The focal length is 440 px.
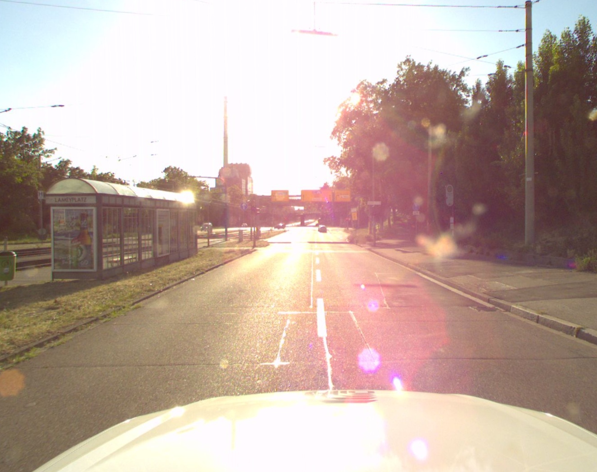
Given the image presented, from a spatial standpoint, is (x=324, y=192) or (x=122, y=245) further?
(x=324, y=192)

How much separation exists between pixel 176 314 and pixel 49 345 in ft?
7.04

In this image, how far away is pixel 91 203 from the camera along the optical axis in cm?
1328

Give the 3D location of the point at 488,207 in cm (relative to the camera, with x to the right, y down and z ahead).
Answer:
(1171, -175, 2586)

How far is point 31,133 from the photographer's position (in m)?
62.9

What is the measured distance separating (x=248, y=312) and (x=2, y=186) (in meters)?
59.3

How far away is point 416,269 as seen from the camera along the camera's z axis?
1525 cm

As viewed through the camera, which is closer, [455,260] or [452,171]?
[455,260]

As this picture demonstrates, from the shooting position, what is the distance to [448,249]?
2292 centimetres

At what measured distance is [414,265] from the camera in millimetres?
15683

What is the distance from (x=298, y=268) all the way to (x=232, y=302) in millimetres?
7228

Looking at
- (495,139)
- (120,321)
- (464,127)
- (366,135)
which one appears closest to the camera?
(120,321)

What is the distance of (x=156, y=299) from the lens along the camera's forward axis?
9.48 meters

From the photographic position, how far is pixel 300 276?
13148 mm

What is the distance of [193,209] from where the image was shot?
2210 cm

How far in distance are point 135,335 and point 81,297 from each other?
167 inches

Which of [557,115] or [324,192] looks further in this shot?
[324,192]

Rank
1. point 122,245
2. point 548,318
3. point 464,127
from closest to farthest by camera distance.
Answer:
point 548,318 → point 122,245 → point 464,127

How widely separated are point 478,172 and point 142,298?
788 inches

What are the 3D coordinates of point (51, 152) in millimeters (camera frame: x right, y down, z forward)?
(-33858, -11453, 63644)

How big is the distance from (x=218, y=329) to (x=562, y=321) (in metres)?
5.14

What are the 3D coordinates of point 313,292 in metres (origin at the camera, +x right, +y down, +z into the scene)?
(0.39, 1.25, 10.01)

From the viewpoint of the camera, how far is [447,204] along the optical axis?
74.0 feet
